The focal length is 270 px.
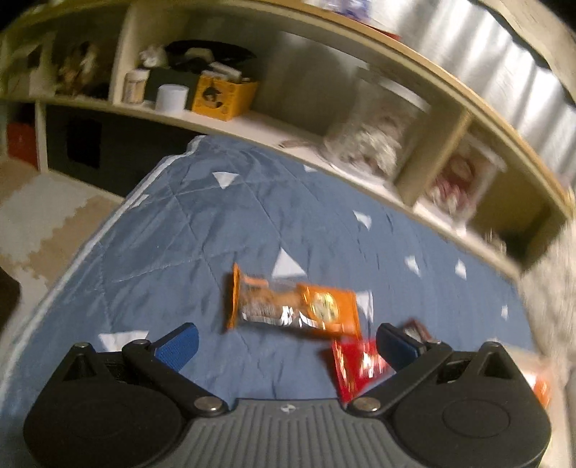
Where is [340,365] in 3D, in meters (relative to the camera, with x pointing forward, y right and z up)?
(0.221, 0.047, -0.090)

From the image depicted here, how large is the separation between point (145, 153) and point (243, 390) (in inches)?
22.07

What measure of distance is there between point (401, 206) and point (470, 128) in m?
0.245

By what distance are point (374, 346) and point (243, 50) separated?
0.657 metres

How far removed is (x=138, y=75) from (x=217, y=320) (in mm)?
560

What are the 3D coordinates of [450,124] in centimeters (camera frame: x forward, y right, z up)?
(39.2, 31.3, 26.6)

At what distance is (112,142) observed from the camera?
0.505m

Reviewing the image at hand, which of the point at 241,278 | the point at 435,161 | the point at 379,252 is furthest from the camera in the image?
the point at 435,161

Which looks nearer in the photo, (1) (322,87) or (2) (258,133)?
(2) (258,133)

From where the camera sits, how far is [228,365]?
195 millimetres

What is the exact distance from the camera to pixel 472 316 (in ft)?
1.237

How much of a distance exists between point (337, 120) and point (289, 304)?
438 millimetres

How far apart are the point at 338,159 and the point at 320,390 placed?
43.5 centimetres

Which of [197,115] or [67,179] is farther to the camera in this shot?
[67,179]

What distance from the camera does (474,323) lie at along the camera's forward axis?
1.206 feet

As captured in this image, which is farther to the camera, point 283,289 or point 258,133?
point 258,133

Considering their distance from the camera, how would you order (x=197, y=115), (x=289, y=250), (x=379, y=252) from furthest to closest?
1. (x=197, y=115)
2. (x=379, y=252)
3. (x=289, y=250)

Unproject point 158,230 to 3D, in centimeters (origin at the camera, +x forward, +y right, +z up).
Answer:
(24.9, -13.0, 3.3)

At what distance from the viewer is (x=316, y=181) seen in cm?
42.9

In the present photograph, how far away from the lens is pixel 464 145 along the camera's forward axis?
1.499 feet

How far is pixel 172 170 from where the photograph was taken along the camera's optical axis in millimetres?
323

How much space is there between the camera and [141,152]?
515mm

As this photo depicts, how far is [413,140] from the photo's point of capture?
467 millimetres
